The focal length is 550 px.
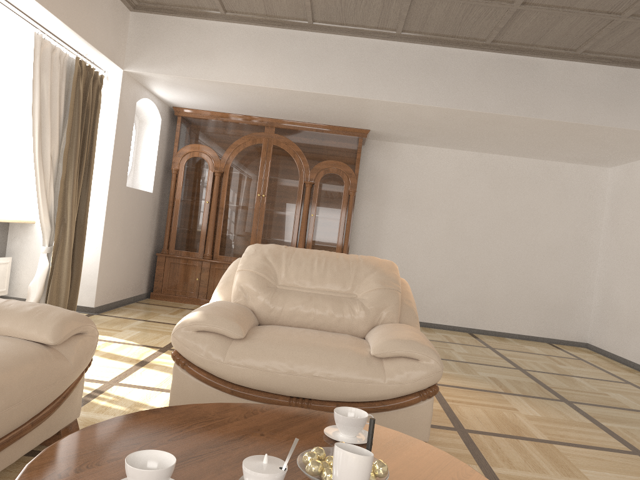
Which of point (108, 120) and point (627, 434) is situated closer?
point (627, 434)

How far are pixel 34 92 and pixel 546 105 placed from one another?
4.30m

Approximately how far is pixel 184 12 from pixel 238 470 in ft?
15.5

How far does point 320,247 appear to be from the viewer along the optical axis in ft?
21.6

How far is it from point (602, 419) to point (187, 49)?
4.55 m

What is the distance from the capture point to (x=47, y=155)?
4.37m

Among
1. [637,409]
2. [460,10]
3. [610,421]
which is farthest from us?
[460,10]

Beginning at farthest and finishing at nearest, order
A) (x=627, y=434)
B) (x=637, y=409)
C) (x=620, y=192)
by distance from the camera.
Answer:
(x=620, y=192) → (x=637, y=409) → (x=627, y=434)

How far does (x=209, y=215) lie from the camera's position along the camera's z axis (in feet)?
21.9

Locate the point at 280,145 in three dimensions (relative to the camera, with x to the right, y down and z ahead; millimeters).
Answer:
(-464, -1124, 6580)

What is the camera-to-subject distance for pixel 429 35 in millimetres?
4978

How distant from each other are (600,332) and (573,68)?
11.0ft

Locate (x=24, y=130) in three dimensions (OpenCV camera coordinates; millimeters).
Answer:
(-2779, -1032, 5216)

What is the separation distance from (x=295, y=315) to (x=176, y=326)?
73 cm

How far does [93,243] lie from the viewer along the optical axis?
17.0 ft

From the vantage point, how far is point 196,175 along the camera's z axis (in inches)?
261

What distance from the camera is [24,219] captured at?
5.10 metres

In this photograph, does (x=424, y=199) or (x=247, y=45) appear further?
(x=424, y=199)

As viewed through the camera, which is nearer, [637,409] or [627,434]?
[627,434]

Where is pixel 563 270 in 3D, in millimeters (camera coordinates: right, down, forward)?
(3092, 385, 7040)

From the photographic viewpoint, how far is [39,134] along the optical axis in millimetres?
4231

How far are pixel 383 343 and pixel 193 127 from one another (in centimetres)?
475

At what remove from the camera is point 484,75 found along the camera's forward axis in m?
5.08
